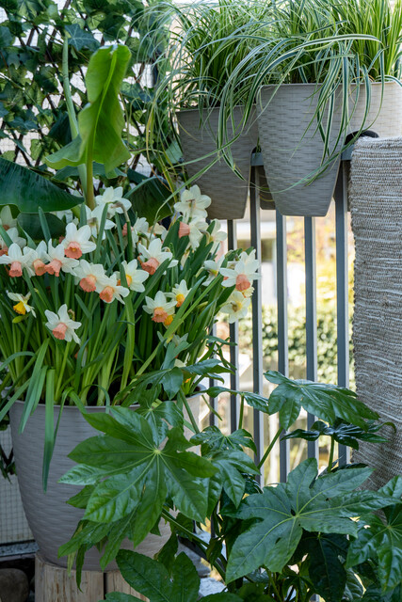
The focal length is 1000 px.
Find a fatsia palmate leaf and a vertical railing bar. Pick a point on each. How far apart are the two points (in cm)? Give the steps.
Fatsia palmate leaf: at (297, 515), depth: about 172.9 cm
Vertical railing bar: at (255, 313), depth: about 260.6 cm
Offset in the image plane: about 33.8 cm
Depth offset = 260.6 - 172.9 = 87.7 cm
Distance = sqrt(offset in the image plane^2 + depth offset^2) = sqrt(33.8^2 + 87.7^2) = 94.0 cm
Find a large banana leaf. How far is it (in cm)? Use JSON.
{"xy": [99, 115], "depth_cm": 204.4}
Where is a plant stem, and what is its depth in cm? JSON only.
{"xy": [71, 109], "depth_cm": 220.5}
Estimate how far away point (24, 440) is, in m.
2.20
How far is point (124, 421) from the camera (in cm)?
173.5
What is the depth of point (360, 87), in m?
2.04
